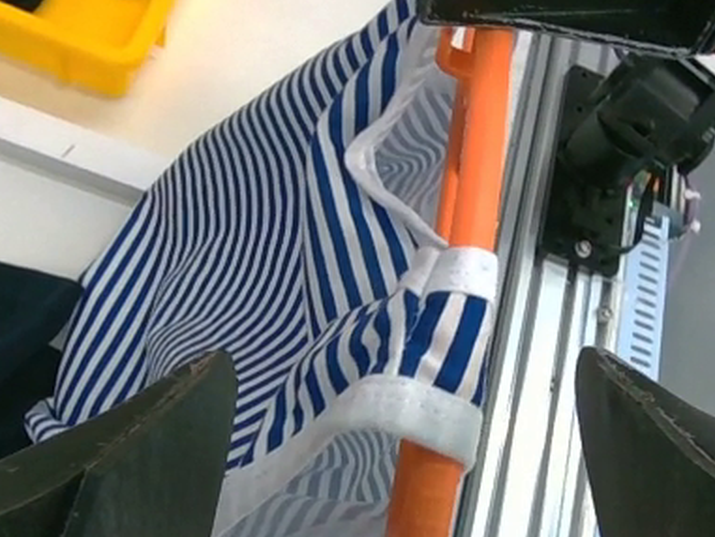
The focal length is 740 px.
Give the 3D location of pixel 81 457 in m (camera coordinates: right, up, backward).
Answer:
(-0.034, -0.023, -0.092)

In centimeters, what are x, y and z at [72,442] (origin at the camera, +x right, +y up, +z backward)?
(-3.8, -2.3, -9.9)

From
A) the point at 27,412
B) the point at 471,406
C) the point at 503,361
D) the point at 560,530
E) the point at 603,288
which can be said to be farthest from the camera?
the point at 603,288

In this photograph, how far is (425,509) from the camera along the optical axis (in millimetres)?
146

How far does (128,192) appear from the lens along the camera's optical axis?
49.0 centimetres

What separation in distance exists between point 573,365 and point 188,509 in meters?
0.465

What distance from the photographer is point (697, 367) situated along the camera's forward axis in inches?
22.50

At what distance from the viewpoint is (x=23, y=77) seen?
512 millimetres

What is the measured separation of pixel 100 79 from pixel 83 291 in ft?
0.526

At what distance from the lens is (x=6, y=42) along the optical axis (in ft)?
1.615

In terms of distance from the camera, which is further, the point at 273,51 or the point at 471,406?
the point at 273,51

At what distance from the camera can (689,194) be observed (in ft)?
2.077

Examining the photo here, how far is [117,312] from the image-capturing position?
42.1 centimetres

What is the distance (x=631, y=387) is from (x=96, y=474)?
0.080 m

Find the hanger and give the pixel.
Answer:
[473, 162]

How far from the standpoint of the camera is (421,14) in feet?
0.631

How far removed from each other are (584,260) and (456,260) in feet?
1.443

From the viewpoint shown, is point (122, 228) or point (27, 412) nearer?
point (27, 412)
